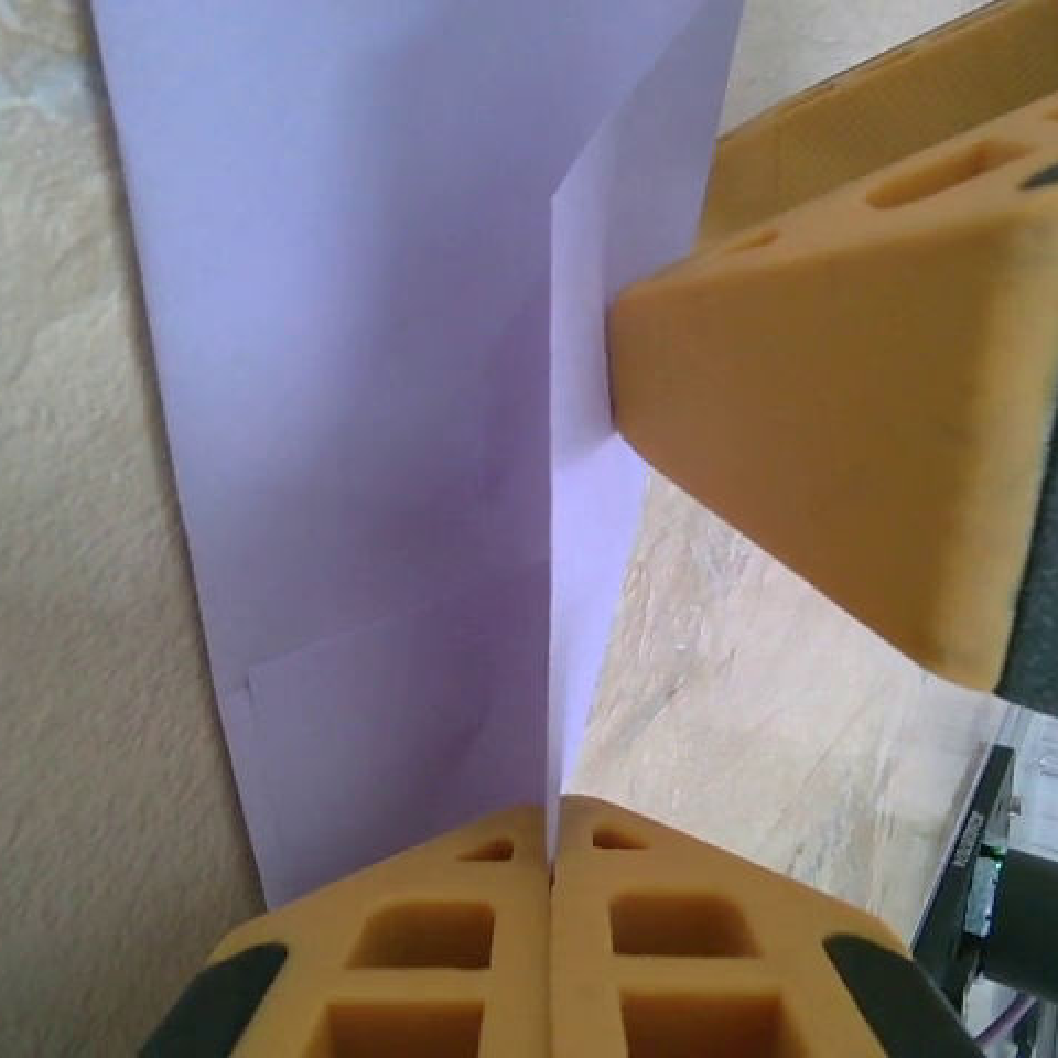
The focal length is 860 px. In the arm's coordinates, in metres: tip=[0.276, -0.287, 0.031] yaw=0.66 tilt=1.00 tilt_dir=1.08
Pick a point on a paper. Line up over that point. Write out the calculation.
Paper: pixel (395, 199)
Going straight down, the gripper lands at: (439, 800)
Error right in the image ≈ -0.009 m
Error up in the image ≈ 0.067 m
Image right, in the arm's axes = (cos(yaw), sin(yaw)) = (cos(0.66), sin(0.66)) = (0.790, 0.613)
Image up, in the arm's axes = (-sin(yaw), cos(yaw)) = (-0.613, 0.790)
Move = error right × image right + error up × image up = -0.009 × (0.790, 0.613) + 0.067 × (-0.613, 0.790) = (-0.048, 0.047) m
New position = tip + move = (0.276, -0.287) + (-0.048, 0.047) = (0.228, -0.240) m
Length of the move = √((-0.048)² + 0.047²) = 0.067 m
Already lined up (within 0.02 m)? 0.067 ≥ 0.02, so no
